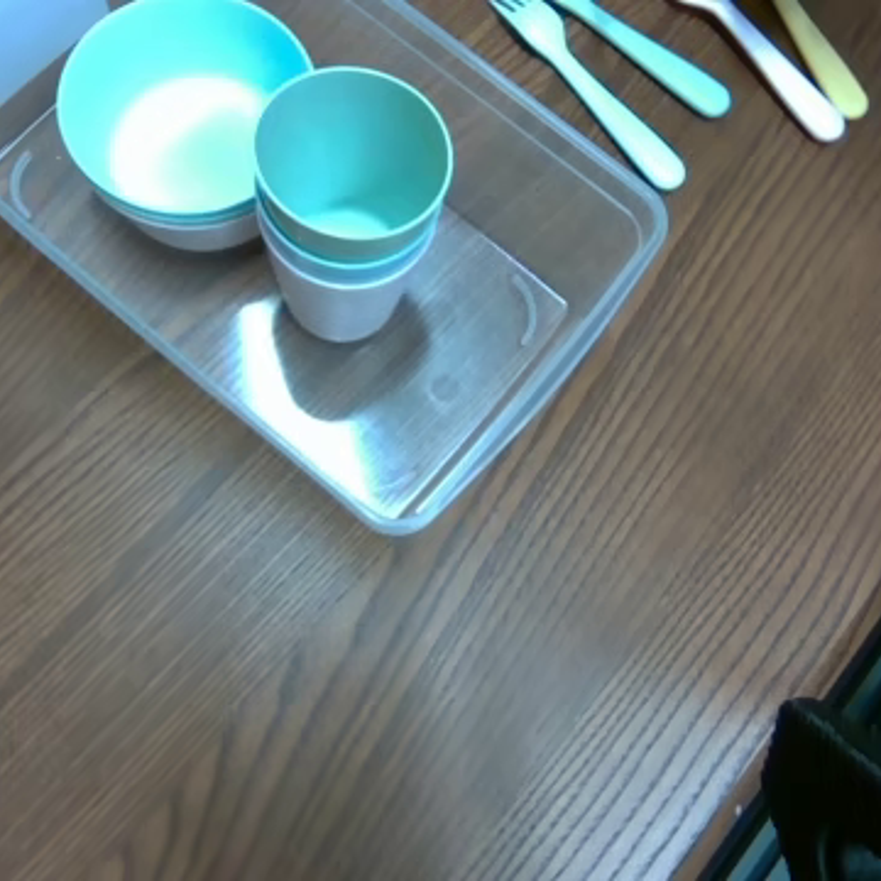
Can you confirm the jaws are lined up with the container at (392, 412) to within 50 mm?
no
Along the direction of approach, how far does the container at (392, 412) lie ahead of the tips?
30.0 cm
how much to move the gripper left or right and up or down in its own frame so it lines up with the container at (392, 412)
right by 0.6 cm and down by 9.2 cm
